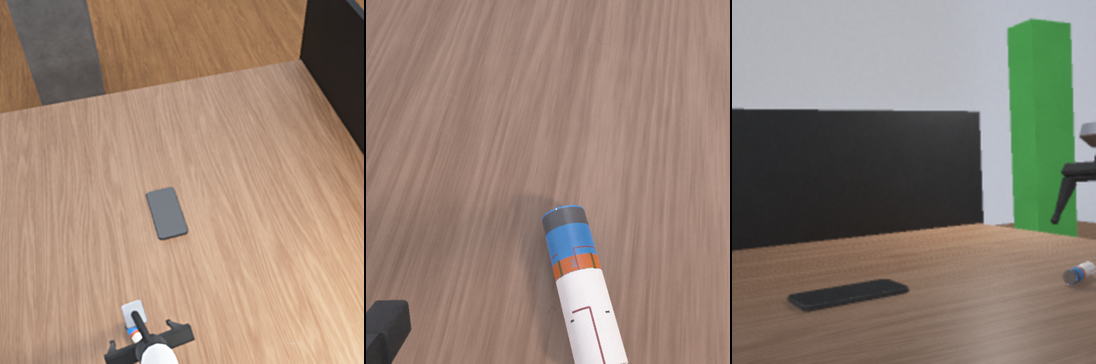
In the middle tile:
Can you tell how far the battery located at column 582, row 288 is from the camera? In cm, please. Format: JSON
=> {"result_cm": 18}
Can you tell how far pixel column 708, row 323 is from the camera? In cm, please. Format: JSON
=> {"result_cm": 19}
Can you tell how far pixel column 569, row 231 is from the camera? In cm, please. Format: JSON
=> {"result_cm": 19}
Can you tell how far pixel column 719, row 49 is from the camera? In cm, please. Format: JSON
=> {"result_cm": 26}
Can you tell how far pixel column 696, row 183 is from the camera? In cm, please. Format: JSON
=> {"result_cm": 22}
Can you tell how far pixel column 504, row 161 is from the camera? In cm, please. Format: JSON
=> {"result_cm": 23}
